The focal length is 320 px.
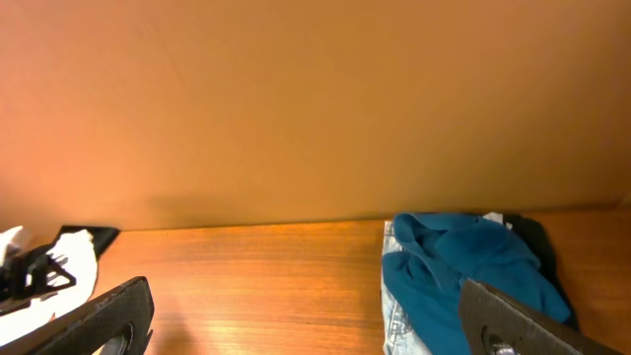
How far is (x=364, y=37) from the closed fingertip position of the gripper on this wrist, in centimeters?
38.1

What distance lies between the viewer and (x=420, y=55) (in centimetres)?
41.5

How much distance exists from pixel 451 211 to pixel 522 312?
2.093ft

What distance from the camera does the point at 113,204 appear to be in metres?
0.77

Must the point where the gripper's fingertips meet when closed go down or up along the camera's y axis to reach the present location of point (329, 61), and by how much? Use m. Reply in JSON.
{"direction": "up", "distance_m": 0.191}

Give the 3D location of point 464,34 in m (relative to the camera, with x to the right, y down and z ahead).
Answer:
(0.186, -0.174, 0.388)

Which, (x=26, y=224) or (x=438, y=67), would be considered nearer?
(x=438, y=67)

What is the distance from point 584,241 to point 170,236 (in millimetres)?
886

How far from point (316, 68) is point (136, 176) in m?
0.47

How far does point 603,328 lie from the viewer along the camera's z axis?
1.555 ft

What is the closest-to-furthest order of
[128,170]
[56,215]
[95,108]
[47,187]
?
[95,108], [128,170], [47,187], [56,215]

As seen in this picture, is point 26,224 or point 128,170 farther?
point 26,224

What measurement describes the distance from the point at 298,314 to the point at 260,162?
0.954ft

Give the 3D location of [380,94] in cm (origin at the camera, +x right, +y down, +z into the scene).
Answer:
(9.9, -12.0, 46.6)

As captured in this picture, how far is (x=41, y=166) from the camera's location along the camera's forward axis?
0.68 meters

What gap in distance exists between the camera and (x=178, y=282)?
2.291 feet

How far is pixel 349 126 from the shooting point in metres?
0.52

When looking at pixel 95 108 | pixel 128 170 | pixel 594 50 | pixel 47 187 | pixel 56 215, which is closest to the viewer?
pixel 594 50

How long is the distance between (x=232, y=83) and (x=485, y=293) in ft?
1.51

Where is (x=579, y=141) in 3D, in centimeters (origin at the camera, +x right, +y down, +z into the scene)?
(42.0, -5.5, 49.8)

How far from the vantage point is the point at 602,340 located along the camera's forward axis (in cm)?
46.4

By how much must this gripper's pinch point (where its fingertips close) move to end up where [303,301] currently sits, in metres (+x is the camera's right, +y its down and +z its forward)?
(-0.017, 0.202, 0.512)

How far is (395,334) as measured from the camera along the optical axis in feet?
1.50

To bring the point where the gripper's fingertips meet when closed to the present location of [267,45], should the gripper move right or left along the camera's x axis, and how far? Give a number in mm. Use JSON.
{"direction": "left", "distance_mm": 60}

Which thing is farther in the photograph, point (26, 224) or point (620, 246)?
point (26, 224)

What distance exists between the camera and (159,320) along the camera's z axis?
25.19 inches

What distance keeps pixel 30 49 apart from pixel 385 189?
0.62 m
